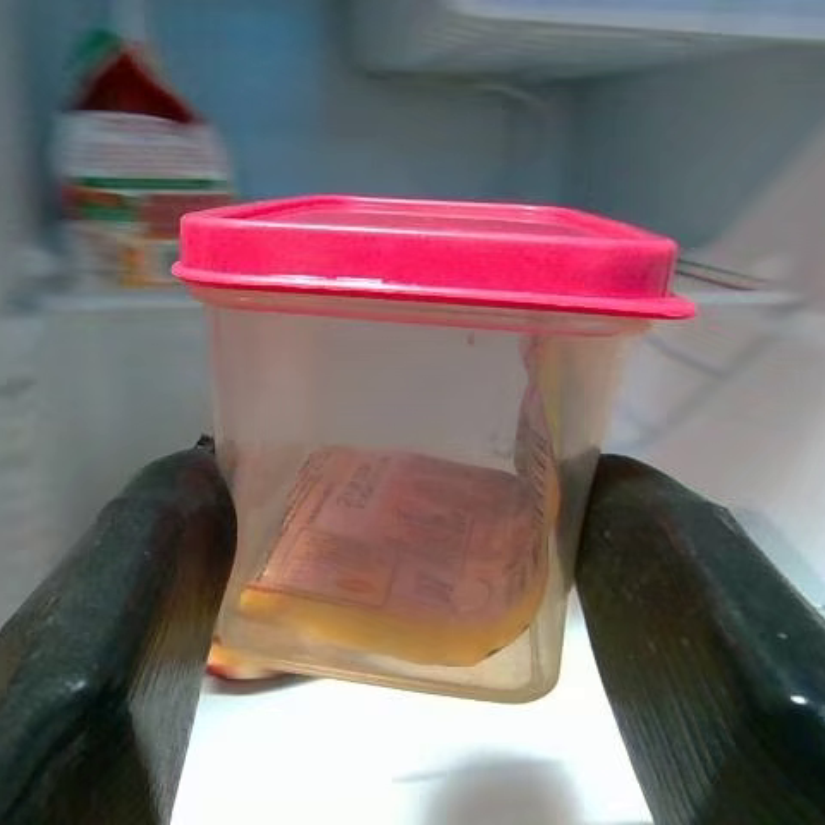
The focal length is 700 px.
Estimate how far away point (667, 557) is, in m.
0.072
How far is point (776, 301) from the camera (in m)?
0.328
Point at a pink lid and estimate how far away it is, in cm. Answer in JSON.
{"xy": [511, 256], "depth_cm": 7.5}
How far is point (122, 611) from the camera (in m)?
0.061
